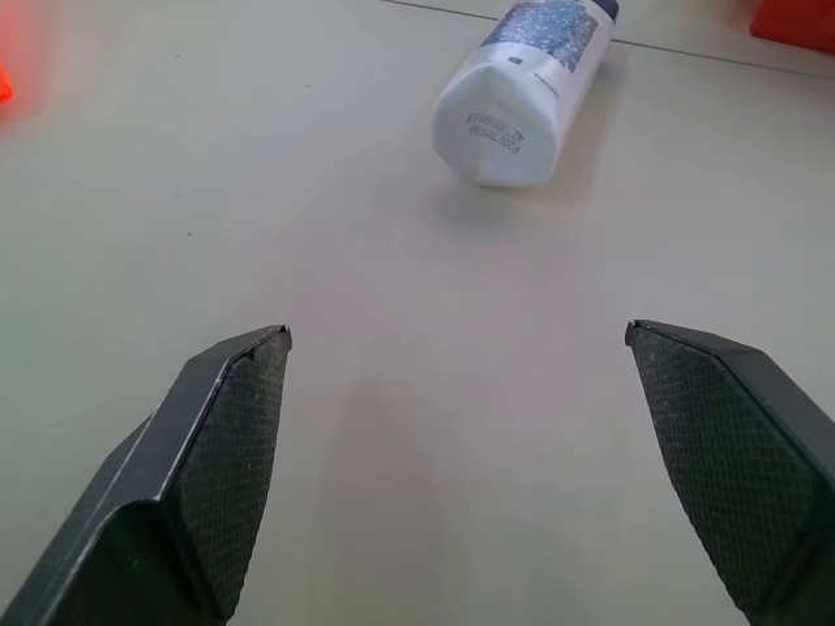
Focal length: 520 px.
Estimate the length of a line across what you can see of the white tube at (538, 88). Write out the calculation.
True size: about 4.3 cm
Edges: (467, 58), (580, 107)
Size in pixels = sqrt((580 - 467)^2 + (107 - 58)^2) = 123 px
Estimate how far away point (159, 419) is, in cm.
6.3
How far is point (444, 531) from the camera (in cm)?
10.3
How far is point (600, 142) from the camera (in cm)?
19.6
